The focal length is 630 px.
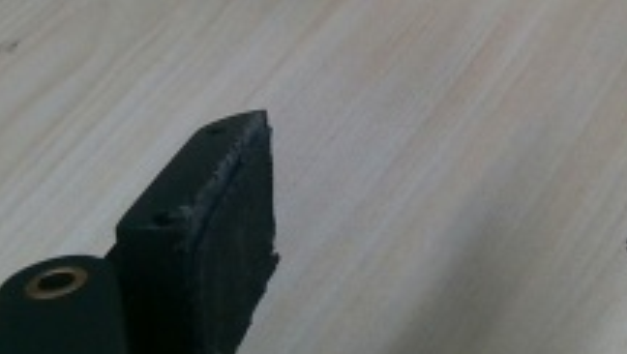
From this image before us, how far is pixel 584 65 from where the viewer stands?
177mm

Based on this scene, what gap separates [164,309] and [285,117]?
0.12 metres

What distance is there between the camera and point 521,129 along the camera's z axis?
173 mm

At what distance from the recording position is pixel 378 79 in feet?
0.60

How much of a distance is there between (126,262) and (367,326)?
0.10 m

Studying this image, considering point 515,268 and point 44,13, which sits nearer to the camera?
point 515,268

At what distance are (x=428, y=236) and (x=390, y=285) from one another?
1.6 cm

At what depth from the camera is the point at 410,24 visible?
19.0 cm

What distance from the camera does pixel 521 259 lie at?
0.527ft

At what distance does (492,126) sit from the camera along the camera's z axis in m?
0.17

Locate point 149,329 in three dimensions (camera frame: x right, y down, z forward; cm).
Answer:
(-1.8, 1.7, 7.4)

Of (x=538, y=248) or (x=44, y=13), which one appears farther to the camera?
(x=44, y=13)

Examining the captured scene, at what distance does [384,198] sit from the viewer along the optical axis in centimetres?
17.1

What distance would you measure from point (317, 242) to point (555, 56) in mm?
89

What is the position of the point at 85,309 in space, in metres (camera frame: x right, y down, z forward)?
(-0.022, 0.013, 0.067)

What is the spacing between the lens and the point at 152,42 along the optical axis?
7.86 inches

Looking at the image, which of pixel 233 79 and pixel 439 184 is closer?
pixel 439 184

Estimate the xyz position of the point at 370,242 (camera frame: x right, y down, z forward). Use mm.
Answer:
(15, 17, 168)

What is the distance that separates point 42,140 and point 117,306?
140 millimetres

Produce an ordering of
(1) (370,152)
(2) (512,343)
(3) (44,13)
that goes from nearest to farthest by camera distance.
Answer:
(2) (512,343)
(1) (370,152)
(3) (44,13)

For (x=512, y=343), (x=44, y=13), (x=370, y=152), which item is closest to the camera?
(x=512, y=343)

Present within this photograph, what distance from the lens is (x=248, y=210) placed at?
89mm
